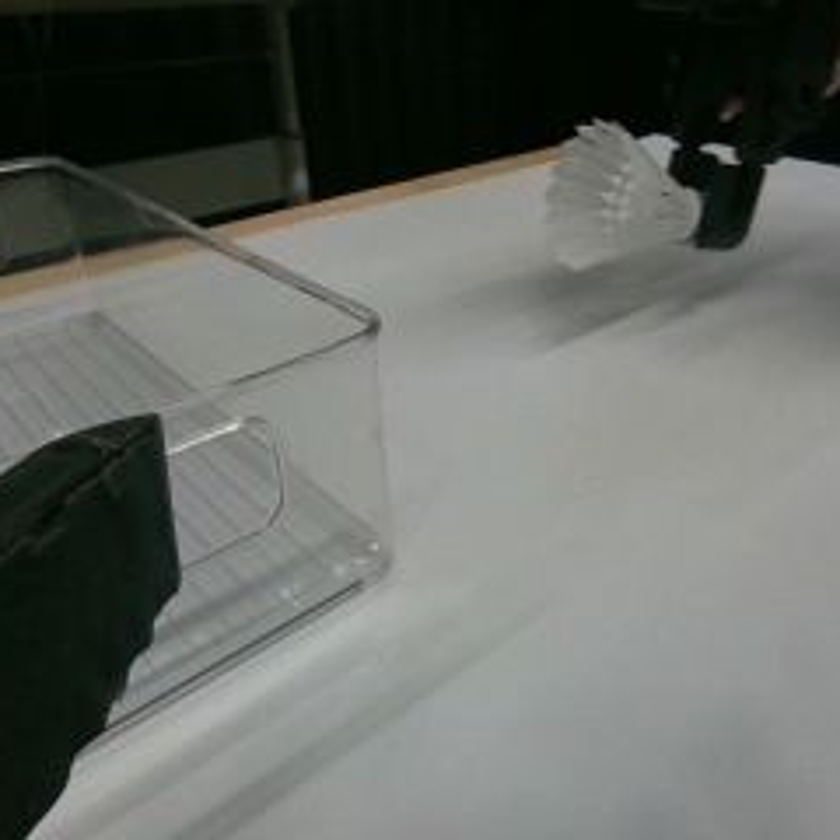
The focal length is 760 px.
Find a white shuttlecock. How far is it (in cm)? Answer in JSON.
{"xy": [621, 211], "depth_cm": 32.9}
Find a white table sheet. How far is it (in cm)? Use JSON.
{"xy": [638, 659], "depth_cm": 19.8}
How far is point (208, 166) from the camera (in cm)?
189.5
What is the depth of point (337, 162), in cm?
229.6
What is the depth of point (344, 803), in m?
0.165
